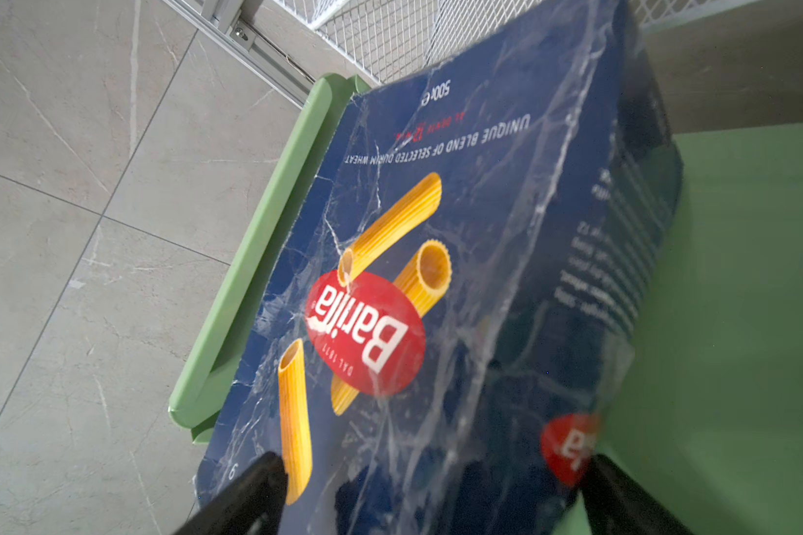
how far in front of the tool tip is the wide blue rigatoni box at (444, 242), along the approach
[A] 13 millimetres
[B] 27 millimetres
B
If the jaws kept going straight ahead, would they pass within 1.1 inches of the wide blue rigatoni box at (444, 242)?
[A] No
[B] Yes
A
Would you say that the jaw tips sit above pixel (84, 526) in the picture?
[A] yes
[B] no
A
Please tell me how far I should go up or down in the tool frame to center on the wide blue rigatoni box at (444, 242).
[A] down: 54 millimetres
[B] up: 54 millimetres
B
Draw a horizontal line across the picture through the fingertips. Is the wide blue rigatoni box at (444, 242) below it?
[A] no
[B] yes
A
